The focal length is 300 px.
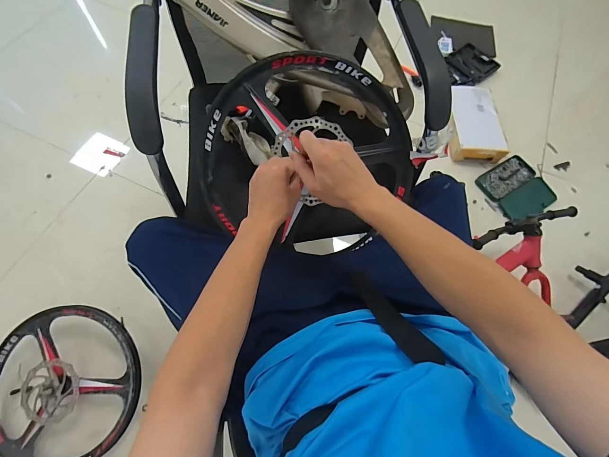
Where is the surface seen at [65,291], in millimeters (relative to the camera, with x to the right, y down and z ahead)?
(-767, 202, 960)

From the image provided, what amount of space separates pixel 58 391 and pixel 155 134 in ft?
2.470

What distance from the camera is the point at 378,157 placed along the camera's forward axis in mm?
615

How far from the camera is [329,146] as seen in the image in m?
0.390

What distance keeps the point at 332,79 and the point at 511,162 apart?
1.044 meters

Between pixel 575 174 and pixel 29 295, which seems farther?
pixel 575 174

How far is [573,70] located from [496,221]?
109.0cm

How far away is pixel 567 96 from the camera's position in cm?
144.3

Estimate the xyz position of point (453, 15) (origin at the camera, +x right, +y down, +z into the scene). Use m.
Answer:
(0.844, -1.205, 1.694)

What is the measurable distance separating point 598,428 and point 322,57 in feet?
2.001

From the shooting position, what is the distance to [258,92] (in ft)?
1.852

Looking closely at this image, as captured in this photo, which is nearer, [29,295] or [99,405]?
[99,405]

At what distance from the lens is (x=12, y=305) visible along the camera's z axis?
41.08 inches

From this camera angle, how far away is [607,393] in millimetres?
215

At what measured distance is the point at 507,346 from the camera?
0.284m

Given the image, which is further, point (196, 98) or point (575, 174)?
point (575, 174)

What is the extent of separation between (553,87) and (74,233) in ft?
7.082

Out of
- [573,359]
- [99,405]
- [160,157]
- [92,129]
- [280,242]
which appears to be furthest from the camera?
[92,129]

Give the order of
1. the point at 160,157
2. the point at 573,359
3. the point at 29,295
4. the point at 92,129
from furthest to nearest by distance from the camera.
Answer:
the point at 92,129
the point at 29,295
the point at 160,157
the point at 573,359

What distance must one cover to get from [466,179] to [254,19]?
3.333ft

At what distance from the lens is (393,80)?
62.5 cm

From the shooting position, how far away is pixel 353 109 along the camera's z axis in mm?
741

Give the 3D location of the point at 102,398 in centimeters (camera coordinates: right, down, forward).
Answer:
(-58.5, 49.0, 86.6)
